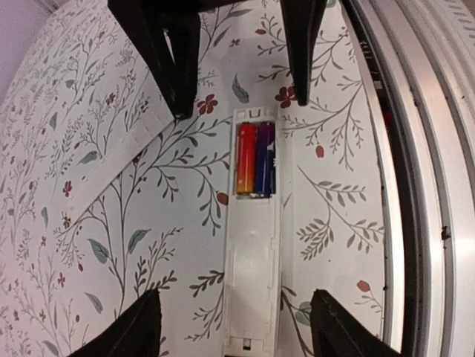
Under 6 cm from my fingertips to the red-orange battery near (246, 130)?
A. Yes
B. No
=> B. No
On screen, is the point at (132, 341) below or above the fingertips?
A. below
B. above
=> A. below
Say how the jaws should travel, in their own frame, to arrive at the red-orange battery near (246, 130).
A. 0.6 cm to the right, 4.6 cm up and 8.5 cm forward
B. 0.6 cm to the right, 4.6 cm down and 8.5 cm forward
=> A. 0.6 cm to the right, 4.6 cm up and 8.5 cm forward
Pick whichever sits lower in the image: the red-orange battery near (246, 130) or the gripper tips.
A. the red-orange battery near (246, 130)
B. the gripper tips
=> B. the gripper tips
